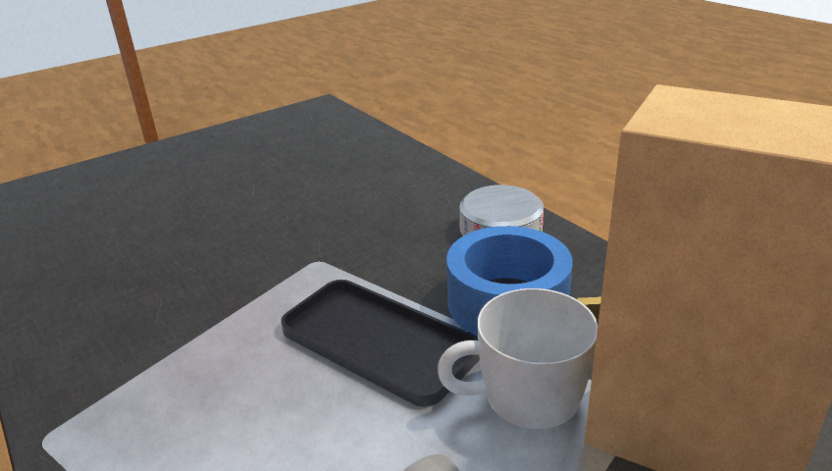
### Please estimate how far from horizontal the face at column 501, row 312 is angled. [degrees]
roughly 87°

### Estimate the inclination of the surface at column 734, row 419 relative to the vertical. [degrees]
roughly 0°

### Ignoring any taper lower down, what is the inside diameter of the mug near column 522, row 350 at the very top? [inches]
roughly 3 inches

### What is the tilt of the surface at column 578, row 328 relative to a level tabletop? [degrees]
roughly 86°

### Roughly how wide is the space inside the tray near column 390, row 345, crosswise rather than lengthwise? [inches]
roughly 3 inches

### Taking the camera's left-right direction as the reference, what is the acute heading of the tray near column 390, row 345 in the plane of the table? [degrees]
roughly 37°

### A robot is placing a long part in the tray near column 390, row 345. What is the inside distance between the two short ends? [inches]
roughly 6 inches

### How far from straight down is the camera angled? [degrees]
roughly 58°

